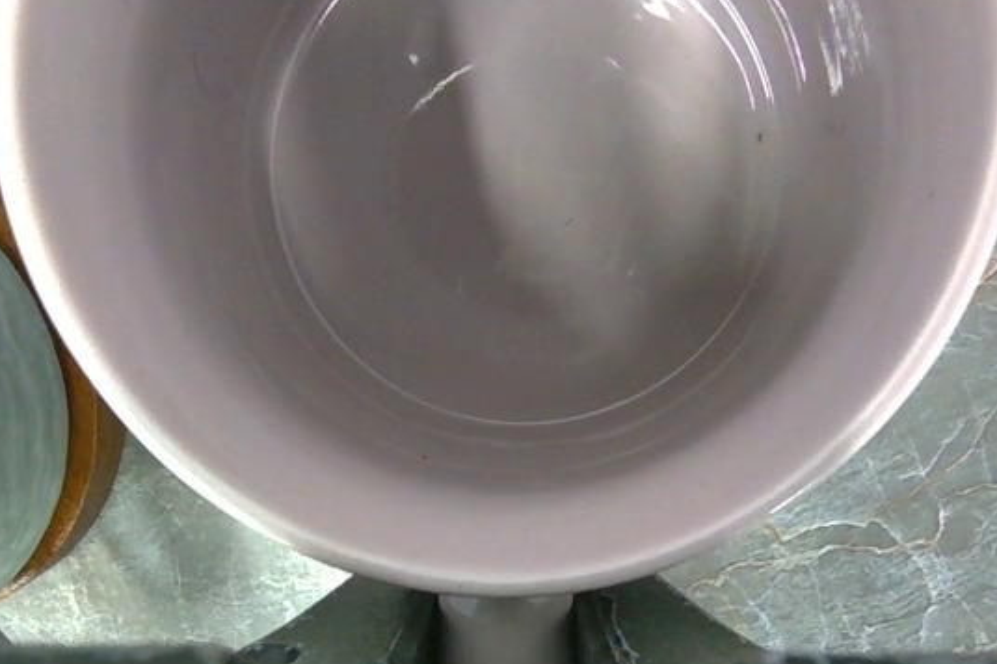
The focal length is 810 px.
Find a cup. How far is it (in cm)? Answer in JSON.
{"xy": [506, 240], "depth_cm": 14.2}
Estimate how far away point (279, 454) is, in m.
0.084
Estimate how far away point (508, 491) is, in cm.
9.0
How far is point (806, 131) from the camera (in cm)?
11.0
